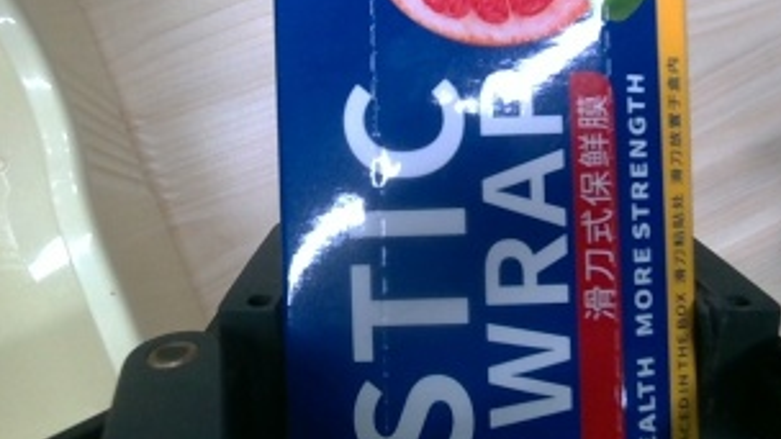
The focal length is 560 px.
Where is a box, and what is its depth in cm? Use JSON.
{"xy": [476, 227], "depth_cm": 6.9}
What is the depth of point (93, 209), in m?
0.17
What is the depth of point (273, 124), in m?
0.33
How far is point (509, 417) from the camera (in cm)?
6.9
